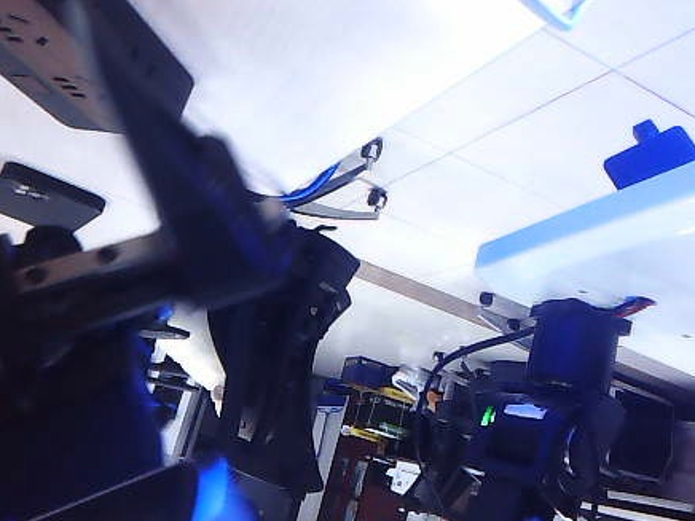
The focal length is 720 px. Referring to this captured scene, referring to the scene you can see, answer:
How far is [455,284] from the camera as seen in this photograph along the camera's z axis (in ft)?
11.34

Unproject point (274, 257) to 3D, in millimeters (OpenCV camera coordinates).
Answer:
(-21, -1, 206)

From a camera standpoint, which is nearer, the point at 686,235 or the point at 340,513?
the point at 686,235

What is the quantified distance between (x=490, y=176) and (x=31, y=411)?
6.783 ft

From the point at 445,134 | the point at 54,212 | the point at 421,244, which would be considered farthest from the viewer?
the point at 421,244

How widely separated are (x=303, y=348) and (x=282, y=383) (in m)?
0.12

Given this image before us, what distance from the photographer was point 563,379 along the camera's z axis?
1.738 feet

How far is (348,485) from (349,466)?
0.15 m

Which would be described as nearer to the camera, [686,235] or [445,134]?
[686,235]

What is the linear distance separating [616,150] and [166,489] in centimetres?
186.6

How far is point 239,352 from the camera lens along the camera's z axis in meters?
2.02

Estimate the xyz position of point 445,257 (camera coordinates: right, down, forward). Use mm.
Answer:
(417, -14, 3085)

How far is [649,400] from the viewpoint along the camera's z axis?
394.9cm

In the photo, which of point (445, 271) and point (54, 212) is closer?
point (54, 212)

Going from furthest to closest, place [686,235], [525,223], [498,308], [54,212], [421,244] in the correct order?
1. [498,308]
2. [421,244]
3. [525,223]
4. [54,212]
5. [686,235]

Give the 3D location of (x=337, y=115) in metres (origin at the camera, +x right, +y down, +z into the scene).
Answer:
(-0.005, -0.072, 0.359)

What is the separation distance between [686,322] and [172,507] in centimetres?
46.4

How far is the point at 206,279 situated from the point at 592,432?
0.40m

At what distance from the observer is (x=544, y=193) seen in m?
2.20

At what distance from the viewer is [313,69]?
32.3 centimetres

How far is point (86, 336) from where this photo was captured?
0.684 ft

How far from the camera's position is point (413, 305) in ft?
12.15

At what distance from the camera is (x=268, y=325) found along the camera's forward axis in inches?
82.45
